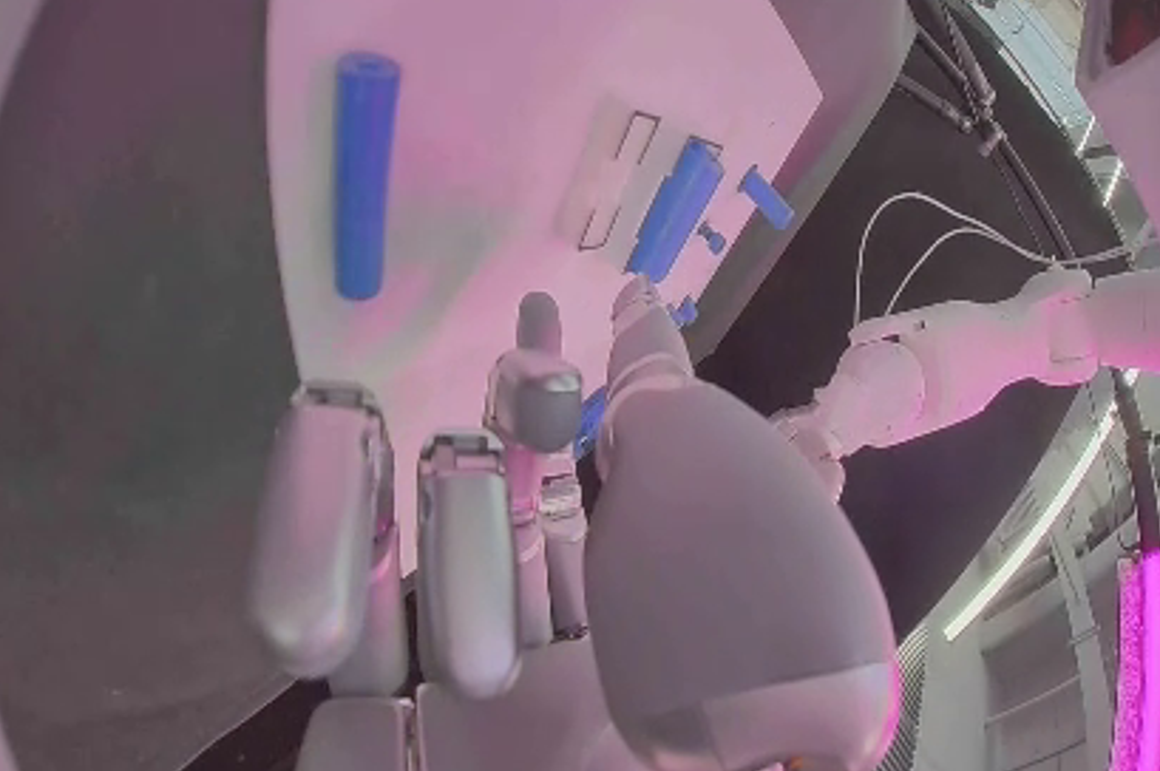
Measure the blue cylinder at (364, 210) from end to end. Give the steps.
Actual size: about 5.0 cm
Edge pixels: (363, 299), (367, 55)
Size in pixels = sqrt((367 - 363)^2 + (299 - 55)^2) = 244 px
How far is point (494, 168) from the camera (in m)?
0.114
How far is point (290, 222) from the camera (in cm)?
7.2
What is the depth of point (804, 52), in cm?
20.4
